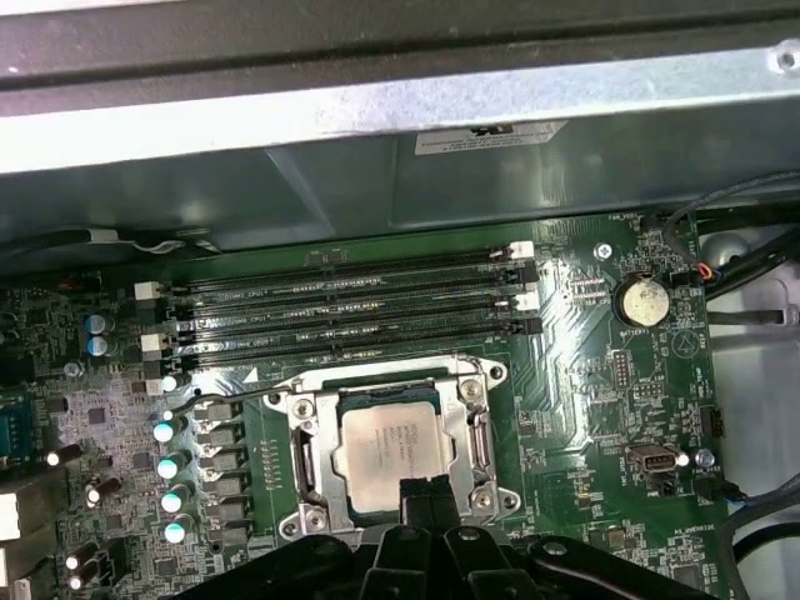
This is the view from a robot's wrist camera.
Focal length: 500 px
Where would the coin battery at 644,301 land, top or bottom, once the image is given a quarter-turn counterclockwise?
Top

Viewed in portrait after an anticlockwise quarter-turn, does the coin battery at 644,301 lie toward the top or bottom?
Top

